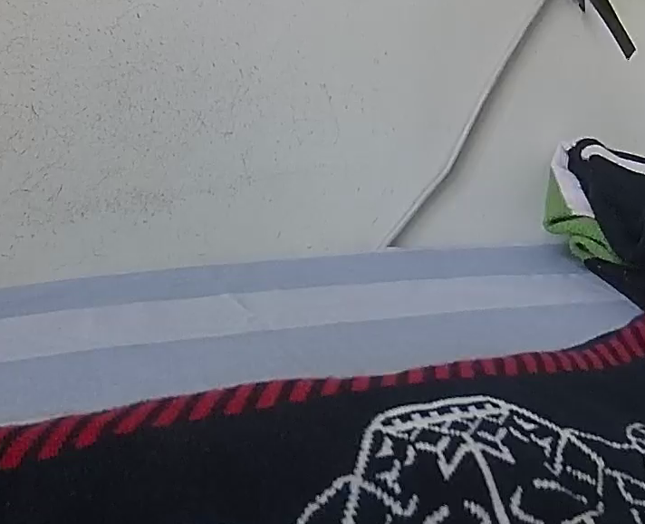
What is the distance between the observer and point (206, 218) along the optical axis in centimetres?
52.1

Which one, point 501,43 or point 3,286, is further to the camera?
point 501,43

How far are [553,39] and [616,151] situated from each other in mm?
137

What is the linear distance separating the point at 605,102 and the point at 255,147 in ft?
1.28

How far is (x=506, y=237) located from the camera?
66.0 cm

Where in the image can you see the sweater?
(346,515)

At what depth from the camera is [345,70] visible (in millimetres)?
526

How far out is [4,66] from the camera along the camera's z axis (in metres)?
0.41

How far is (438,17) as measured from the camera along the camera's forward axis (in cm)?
54.4

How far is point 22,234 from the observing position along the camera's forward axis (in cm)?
46.0

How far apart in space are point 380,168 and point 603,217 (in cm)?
21.0

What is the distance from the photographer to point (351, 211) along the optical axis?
57.6cm

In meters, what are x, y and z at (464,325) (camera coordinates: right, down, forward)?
(0.093, 0.038, 0.436)

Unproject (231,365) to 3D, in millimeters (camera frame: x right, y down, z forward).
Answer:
(-48, 54, 352)

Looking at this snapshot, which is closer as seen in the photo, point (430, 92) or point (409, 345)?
point (409, 345)

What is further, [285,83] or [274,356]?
[285,83]

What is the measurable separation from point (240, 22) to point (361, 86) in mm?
112

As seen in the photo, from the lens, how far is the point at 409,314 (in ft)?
1.45
